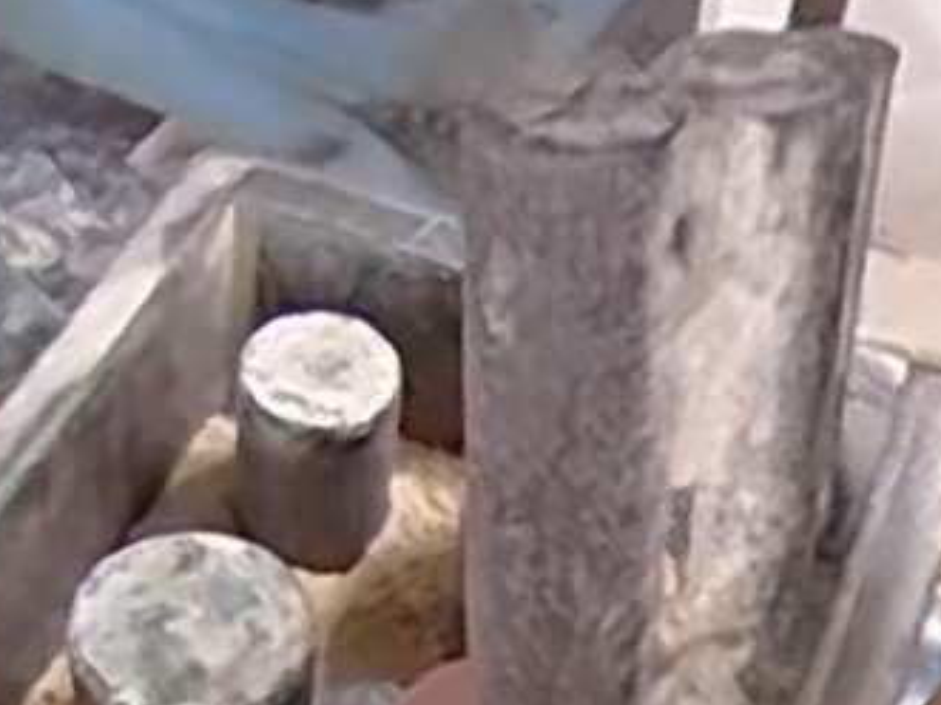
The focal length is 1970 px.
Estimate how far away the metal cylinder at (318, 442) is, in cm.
55.0
